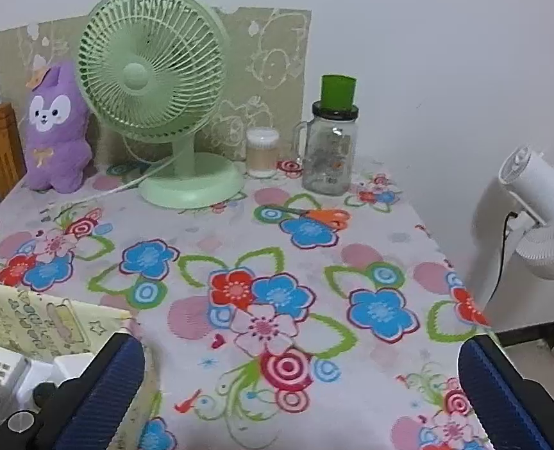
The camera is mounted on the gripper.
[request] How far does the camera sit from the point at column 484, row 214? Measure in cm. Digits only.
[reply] 86.0
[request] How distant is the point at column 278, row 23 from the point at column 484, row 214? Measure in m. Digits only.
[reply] 0.643
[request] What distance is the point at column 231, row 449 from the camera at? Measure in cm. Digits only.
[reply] 27.6
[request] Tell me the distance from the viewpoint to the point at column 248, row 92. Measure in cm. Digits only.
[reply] 66.9
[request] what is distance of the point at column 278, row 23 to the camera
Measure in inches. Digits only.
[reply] 23.8
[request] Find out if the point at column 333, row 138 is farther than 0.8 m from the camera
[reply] no
